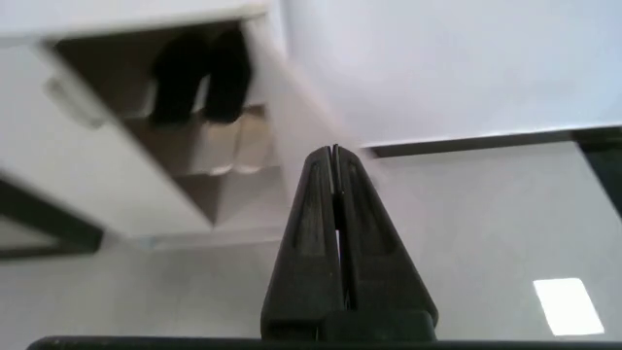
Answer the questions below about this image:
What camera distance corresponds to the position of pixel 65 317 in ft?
3.749

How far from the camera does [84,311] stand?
1144mm

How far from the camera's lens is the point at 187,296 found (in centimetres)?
112.5

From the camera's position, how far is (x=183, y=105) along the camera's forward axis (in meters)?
0.565

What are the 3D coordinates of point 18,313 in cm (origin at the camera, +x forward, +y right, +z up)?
(116.9, -106.6, -51.5)

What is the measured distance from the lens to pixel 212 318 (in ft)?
3.547

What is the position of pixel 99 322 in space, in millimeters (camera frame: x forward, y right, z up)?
(1120, -740, -526)

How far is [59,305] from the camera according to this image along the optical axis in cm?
116.1

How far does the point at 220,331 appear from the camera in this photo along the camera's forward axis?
1.053 metres

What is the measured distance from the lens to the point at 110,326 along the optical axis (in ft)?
3.638

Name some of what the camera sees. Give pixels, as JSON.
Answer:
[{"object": "black slippers", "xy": [204, 73]}, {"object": "open door", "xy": [301, 117]}]
